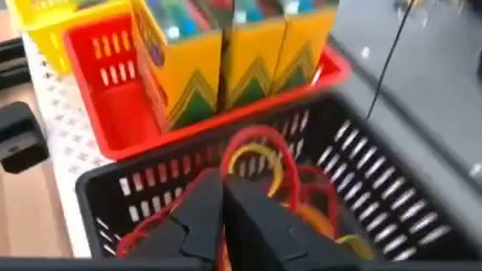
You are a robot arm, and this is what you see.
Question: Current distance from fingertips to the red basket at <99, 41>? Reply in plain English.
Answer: The gap is 17.2cm.

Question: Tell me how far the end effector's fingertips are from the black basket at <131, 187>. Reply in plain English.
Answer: Distance is 8.6cm.

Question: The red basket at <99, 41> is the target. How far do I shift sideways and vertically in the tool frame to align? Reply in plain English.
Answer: You'd move 7.5cm to the left and 2.4cm up.

